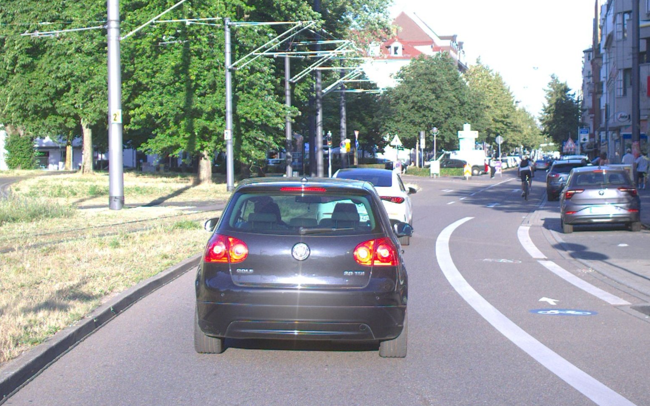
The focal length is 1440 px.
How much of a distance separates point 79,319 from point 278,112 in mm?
47345

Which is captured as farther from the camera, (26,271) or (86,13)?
(86,13)

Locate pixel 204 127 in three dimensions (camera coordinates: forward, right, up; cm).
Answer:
(6187, -515, 321)

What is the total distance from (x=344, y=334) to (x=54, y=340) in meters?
2.80

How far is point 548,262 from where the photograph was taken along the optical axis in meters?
24.8

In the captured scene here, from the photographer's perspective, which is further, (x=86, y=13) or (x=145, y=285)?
(x=86, y=13)

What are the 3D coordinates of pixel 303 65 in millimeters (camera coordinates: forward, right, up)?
(72278, -1076, 6879)

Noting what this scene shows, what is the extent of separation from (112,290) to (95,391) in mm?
6205

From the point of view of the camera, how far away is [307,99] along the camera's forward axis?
235ft

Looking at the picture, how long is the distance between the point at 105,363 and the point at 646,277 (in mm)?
11665

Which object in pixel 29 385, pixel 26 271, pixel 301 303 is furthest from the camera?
pixel 26 271

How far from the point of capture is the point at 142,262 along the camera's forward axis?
2125 cm

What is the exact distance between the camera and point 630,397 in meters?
10.2

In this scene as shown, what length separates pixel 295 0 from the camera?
61.5m

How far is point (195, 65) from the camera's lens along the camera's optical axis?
6076 cm

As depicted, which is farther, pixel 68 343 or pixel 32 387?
pixel 68 343

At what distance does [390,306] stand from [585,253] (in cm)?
1645

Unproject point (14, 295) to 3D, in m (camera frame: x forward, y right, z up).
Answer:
(16.11, -3.47, -1.02)

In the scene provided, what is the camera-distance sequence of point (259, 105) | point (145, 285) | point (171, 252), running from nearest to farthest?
point (145, 285)
point (171, 252)
point (259, 105)

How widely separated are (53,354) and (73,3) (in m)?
61.4

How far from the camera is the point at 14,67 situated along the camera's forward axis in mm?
73288

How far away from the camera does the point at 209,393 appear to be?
33.2 feet

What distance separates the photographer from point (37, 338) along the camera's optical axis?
1188 cm
